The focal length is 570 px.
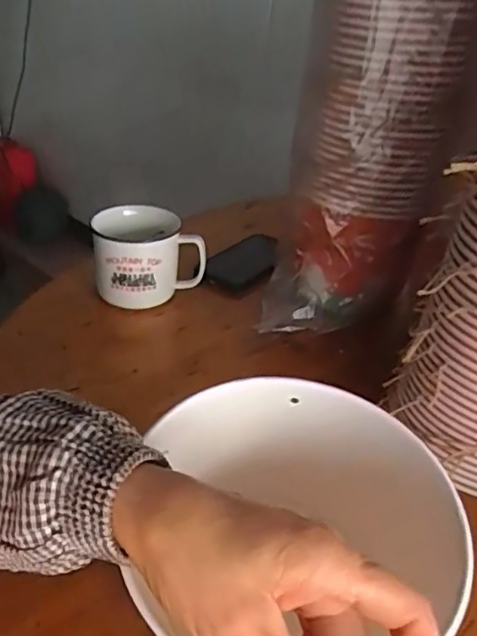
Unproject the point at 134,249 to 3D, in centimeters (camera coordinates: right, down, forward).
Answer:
(-12.1, -7.5, 64.6)

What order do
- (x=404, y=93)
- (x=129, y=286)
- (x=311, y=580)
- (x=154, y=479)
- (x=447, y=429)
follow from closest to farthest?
(x=311, y=580) → (x=154, y=479) → (x=447, y=429) → (x=404, y=93) → (x=129, y=286)

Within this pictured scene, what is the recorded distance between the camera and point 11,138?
2.485m

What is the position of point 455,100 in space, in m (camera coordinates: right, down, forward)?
(0.183, -0.185, 0.564)

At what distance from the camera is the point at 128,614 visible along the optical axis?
356 mm

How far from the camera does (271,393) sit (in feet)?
1.069

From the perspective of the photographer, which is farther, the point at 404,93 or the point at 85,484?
the point at 404,93

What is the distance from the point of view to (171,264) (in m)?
0.679

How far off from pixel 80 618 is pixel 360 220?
46.7 centimetres

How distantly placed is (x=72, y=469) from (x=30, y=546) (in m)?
0.038

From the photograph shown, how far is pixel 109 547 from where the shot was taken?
0.212 m

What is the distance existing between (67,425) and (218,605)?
9.5 centimetres

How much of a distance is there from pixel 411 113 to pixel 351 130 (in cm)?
5.4

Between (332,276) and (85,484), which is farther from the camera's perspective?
(332,276)

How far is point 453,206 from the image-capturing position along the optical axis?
47.0cm

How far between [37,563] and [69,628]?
16.0 cm

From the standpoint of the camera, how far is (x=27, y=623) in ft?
1.123

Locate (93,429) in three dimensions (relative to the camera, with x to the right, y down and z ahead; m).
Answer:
(-0.063, 0.048, 0.232)

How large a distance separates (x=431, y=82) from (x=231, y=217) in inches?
19.32

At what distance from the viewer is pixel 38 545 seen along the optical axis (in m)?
0.215

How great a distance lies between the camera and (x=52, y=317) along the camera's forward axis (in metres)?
0.660

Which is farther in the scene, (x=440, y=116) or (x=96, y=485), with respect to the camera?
(x=440, y=116)

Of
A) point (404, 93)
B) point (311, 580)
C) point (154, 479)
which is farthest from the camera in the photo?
point (404, 93)
